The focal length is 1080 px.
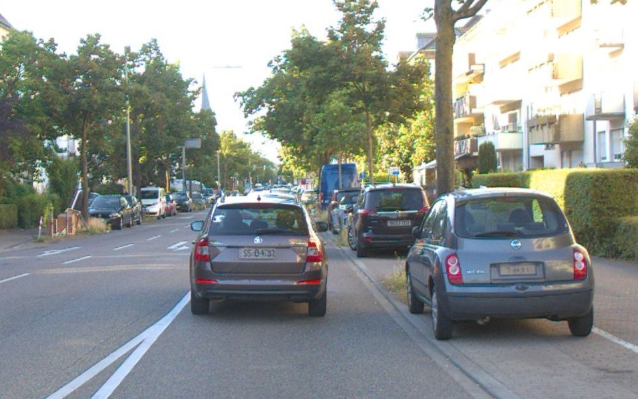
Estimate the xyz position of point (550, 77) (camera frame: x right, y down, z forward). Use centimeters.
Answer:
(1085, -549, 5192)

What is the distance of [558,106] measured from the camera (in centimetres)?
5155

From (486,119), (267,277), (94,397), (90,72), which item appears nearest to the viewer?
(94,397)

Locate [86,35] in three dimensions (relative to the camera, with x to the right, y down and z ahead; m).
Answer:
(-9.61, -6.49, 44.01)

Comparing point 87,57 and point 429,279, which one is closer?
point 429,279

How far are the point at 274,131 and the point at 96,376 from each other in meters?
56.9

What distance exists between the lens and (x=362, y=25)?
32.5m

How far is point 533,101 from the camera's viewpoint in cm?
6158

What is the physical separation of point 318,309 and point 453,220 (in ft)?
7.81

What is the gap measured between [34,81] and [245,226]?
32.2 metres

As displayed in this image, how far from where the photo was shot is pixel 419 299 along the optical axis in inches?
547

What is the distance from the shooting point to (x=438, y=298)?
11.7m

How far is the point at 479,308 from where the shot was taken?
11.3 meters

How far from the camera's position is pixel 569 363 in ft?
32.6

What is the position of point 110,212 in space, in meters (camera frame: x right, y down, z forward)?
(-9.41, 0.57, 48.12)

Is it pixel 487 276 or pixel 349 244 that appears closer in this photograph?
pixel 487 276

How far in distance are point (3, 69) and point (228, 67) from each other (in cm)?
1671

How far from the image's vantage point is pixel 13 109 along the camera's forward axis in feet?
145

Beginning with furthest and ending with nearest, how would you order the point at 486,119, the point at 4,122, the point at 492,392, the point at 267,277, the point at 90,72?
the point at 486,119
the point at 90,72
the point at 4,122
the point at 267,277
the point at 492,392

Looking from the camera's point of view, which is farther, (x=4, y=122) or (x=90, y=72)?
(x=90, y=72)

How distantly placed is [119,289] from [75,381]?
806 cm

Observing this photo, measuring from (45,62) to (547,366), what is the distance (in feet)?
122

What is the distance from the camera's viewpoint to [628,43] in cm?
4507
